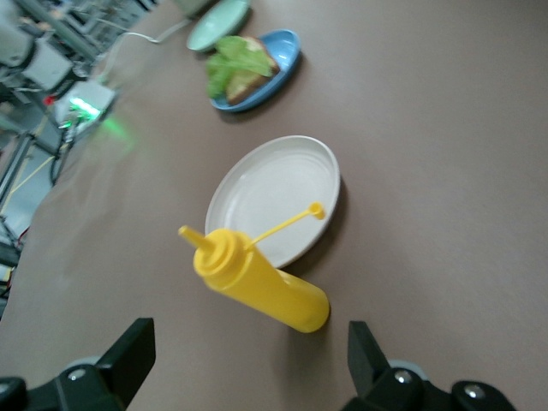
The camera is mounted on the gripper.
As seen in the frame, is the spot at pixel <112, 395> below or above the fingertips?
In the frame, the spot at pixel <112, 395> is below the fingertips.

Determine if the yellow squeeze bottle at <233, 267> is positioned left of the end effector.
yes

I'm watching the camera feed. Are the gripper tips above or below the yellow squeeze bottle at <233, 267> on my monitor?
In the photo, the gripper tips are below the yellow squeeze bottle at <233, 267>.

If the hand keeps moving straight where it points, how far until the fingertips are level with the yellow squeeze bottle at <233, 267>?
0.059 meters in the pointing direction.

